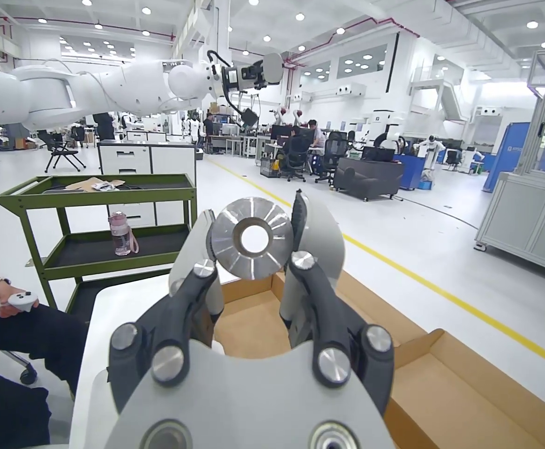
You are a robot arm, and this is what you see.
What depth does the camera see the point at (309, 139) at? [meters] Just the number.
Answer: 4.24
Measure the straight-line distance from the point at (31, 27) to the point at (309, 139). [meters] Just the number.
Answer: 7.24
Would the point at (362, 94) be farther from the viewpoint than the point at (281, 177)? Answer yes or no.
Answer: Yes
